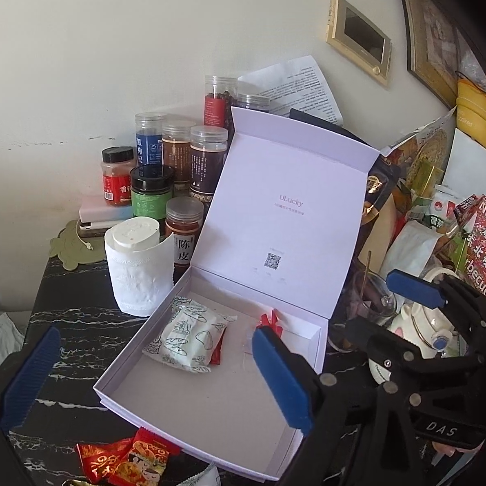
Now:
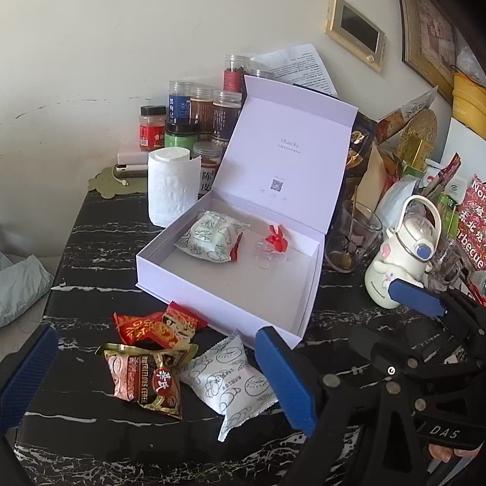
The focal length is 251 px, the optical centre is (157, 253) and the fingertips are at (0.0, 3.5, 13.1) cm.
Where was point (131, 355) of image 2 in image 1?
out of view
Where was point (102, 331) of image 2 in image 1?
[68, 455]
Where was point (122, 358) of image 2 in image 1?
out of view
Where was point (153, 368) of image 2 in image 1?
out of view
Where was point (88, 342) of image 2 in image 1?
[56, 466]
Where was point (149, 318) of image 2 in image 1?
[115, 452]
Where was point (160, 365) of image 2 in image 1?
out of view
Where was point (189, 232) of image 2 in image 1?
[160, 339]
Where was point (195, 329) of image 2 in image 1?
[166, 463]
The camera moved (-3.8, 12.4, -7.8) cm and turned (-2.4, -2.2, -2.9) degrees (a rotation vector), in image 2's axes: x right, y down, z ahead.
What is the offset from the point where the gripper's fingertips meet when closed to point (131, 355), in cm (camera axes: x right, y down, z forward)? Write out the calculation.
In image 1: out of view, so can't triangulate
Depth by eye ≈ 23.3 cm
Right of the camera ≈ -2.6 cm
Down from the camera ≈ 10.0 cm
From the fingertips = (right, down, depth) − fingertips = (-2.6, 10.0, 23.3) − (0.0, 3.5, 13.1) = (-2.6, 6.5, 10.2) cm
Between the fingers? no
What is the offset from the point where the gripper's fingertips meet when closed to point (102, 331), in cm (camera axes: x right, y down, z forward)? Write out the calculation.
In image 1: (68, 455)
Lens distortion: too large to triangulate
Depth by eye ≈ 29.9 cm
Right of the camera ≈ -6.9 cm
Down from the camera ≈ 9.7 cm
From the fingertips = (right, down, depth) − fingertips = (-6.9, 9.7, 29.9) − (0.0, 3.5, 13.1) = (-6.9, 6.2, 16.8) cm
Between the fingers? no
